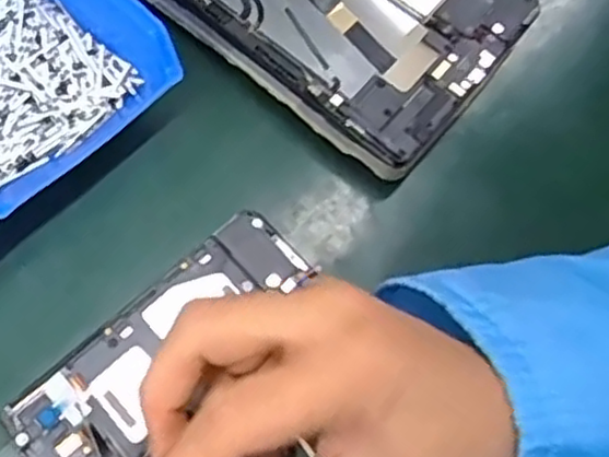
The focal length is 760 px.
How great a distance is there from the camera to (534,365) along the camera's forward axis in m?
0.287

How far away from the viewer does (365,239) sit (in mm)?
411

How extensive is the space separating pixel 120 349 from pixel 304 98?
16.5 centimetres

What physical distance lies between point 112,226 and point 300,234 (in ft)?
0.325

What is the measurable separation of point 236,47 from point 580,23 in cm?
22.1

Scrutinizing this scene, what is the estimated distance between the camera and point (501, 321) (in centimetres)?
30.0

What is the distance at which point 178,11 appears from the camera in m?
0.427

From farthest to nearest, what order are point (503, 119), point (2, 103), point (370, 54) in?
point (503, 119)
point (370, 54)
point (2, 103)

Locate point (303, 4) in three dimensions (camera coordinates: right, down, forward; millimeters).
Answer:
(-1, -130, 433)

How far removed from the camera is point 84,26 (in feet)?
1.343

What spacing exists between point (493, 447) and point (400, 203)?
18.7 cm

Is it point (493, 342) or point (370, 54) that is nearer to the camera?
point (493, 342)

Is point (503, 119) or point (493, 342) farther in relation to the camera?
point (503, 119)

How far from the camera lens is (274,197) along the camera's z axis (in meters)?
0.411

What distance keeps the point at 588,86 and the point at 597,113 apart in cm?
1.8

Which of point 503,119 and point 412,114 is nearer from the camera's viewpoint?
point 412,114

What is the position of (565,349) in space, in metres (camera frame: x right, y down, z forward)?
(0.092, 0.042, 0.294)

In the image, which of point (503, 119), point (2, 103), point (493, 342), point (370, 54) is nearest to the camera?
point (493, 342)

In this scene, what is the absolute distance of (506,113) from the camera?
0.472 meters

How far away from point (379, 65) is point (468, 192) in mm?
93

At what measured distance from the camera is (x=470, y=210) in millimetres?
457

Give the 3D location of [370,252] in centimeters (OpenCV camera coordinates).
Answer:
(3.3, 1.1, 41.1)

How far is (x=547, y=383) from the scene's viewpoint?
285mm
